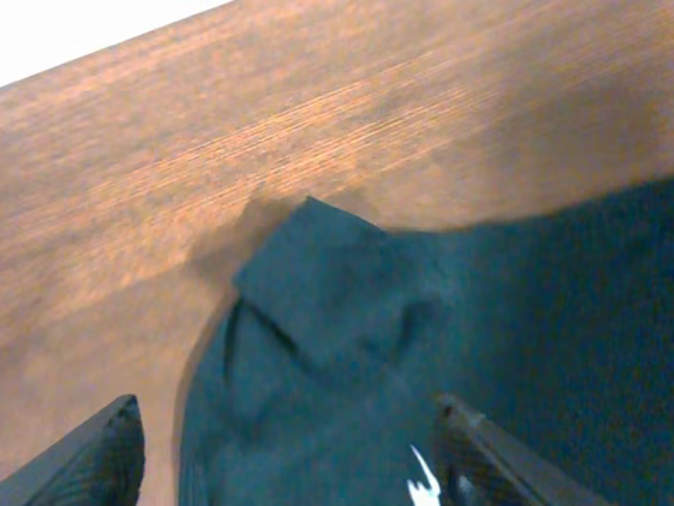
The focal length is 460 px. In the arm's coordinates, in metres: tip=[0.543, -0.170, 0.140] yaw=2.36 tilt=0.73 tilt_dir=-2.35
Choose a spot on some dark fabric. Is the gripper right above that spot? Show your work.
Dark fabric: pixel (561, 315)
Going straight down, the gripper lands at: (287, 397)
Gap right in the image: about 0.148 m
Gap up in the image: about 0.043 m
Image right, in the arm's axes = (cos(yaw), sin(yaw)) = (cos(2.36), sin(2.36)) = (-0.710, 0.704)
Image up, in the arm's axes = (-sin(yaw), cos(yaw)) = (-0.704, -0.710)
Move = gap right * image right + gap up * image up = 0.148 * (-0.710, 0.704) + 0.043 * (-0.704, -0.710) = (-0.135, 0.074) m
Goal = tip + move = (0.543, -0.170) + (-0.135, 0.074) = (0.408, -0.096) m
Distance to move = sqrt((-0.135)^2 + 0.074^2) = 0.154 m
Lined up (within 0.02 m)? 0.154 >= 0.02, so no
